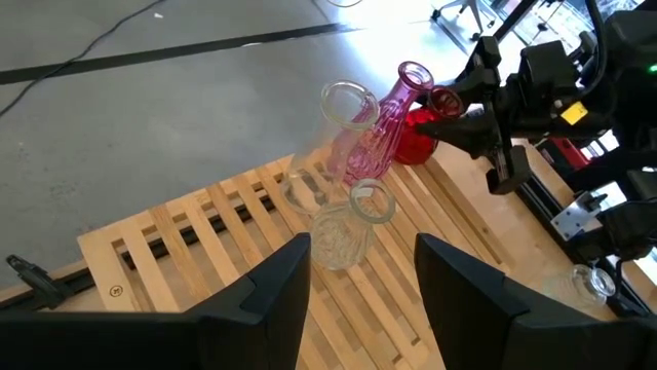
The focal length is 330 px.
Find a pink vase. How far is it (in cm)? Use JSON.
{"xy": [371, 158], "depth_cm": 37.2}
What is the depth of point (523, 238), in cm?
68.3
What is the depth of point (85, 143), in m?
1.327
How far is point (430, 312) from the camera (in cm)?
9.2
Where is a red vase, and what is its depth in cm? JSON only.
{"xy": [416, 148], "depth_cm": 40.7}
